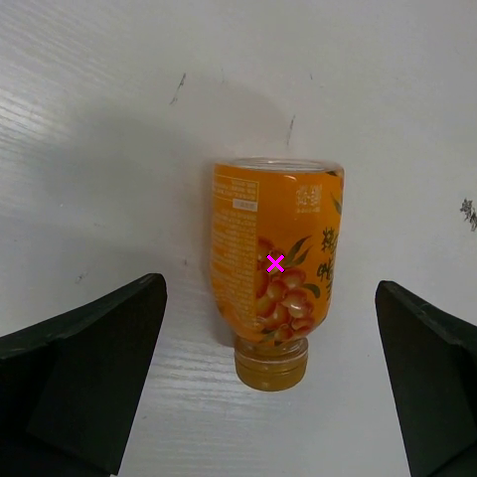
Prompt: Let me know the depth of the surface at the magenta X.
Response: Around 0.169 m.

